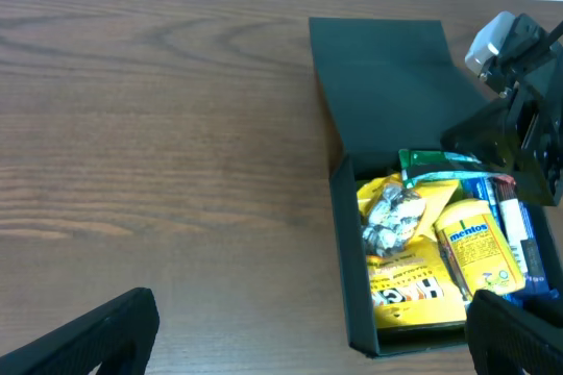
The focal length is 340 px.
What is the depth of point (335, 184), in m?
0.379
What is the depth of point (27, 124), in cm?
37.2
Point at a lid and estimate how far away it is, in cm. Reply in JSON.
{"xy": [400, 94], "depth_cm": 40.5}
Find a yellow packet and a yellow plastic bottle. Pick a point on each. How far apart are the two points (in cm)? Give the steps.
Yellow packet: at (416, 295), depth ≈ 30.6 cm
Yellow plastic bottle: at (484, 264), depth ≈ 30.7 cm
Difference across the image ≈ 6.8 cm
Depth difference = 30.7 − 30.6 = 0.1 cm
Distance = √(difference across the image² + depth difference²) = √(6.8² + 0.1²) = 6.8 cm
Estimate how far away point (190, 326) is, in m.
0.332
